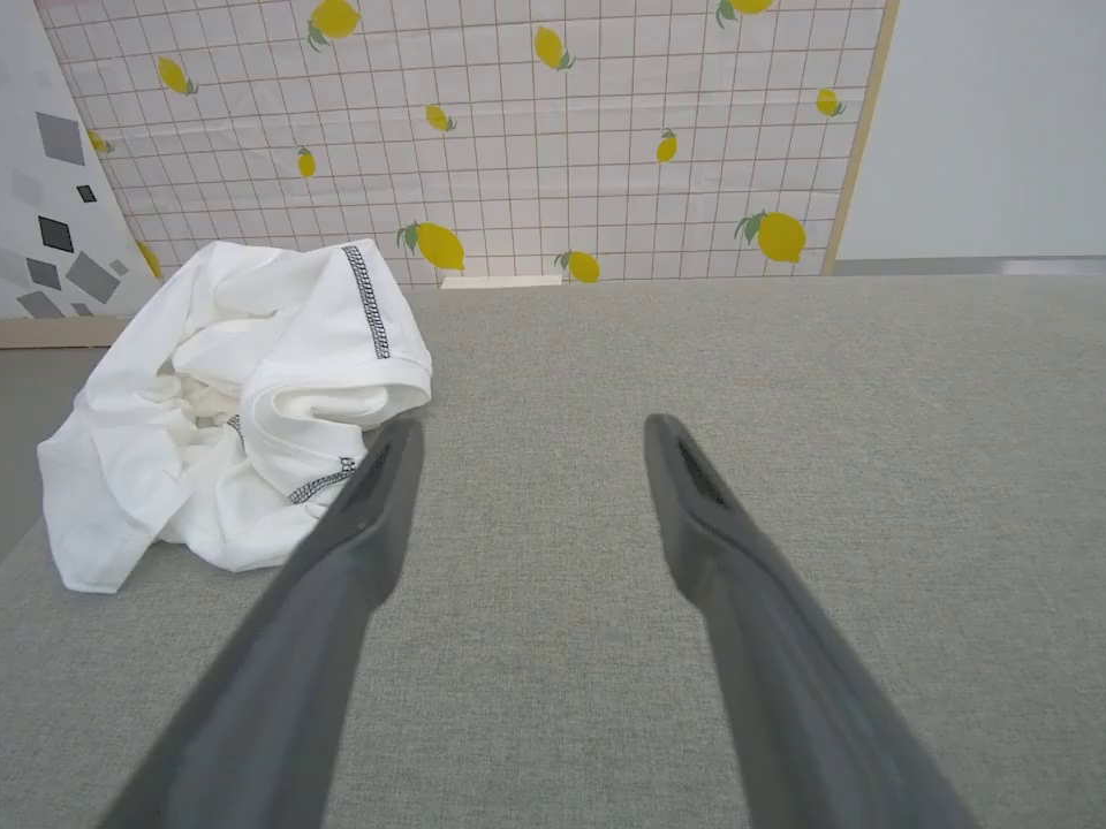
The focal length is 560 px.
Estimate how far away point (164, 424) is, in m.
0.300
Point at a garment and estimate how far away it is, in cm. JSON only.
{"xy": [269, 358], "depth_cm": 28.9}
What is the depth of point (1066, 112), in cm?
90.5
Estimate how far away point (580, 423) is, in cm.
33.2
